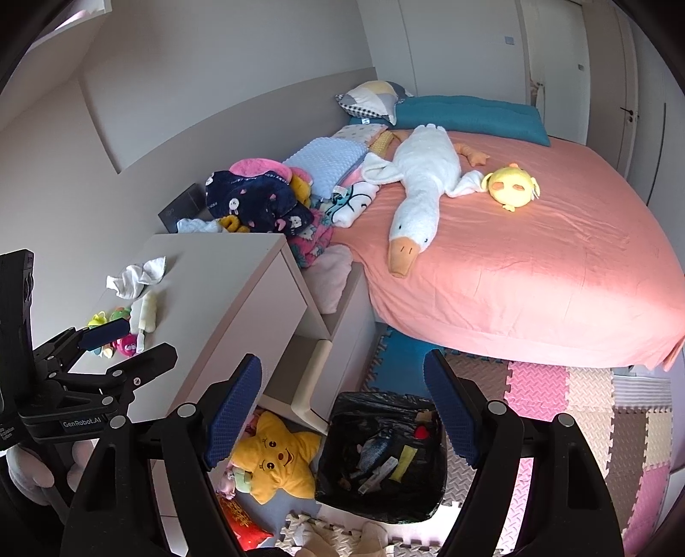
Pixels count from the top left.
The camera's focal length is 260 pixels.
For this image, is the camera closer to the spot at pixel (196, 419) or not, when compared with the spot at pixel (321, 214)? (Y/N)
=> Y
What's the 3D distance the trash bin seen at (342, 484) to the yellow star toy seen at (274, 459), in centimetres?
=> around 24.1 cm
how far away is the trash bin seen at (342, 484) from the camera in this shot
Answer in centimetres.
=> around 64.1 cm
Looking at this photo, what's the depth of the spot at pixel (217, 236), in centimetres?
=> around 46.6 cm
The yellow star toy seen at (274, 459) or the spot at pixel (234, 383): which one is nearer the camera?
=> the spot at pixel (234, 383)
Is the spot at pixel (417, 125) or is the spot at pixel (525, 472) the farther one from the camera?
=> the spot at pixel (417, 125)
Give me the range from the camera to the spot at pixel (283, 173). Answer in centimetres.
=> around 65.9 cm
